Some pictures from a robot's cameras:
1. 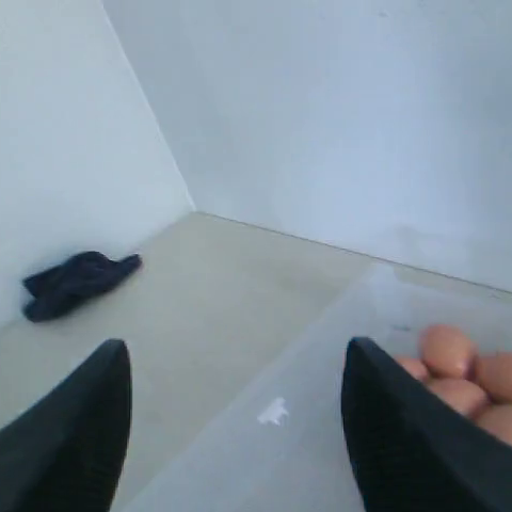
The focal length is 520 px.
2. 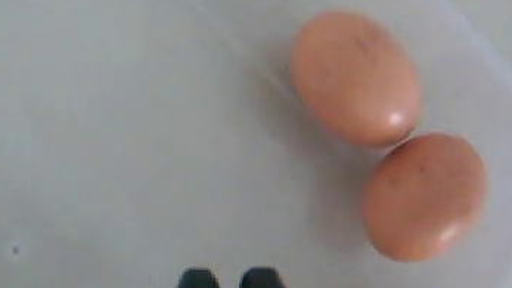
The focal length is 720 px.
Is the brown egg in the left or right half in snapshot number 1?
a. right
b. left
a
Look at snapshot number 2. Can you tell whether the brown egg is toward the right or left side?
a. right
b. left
a
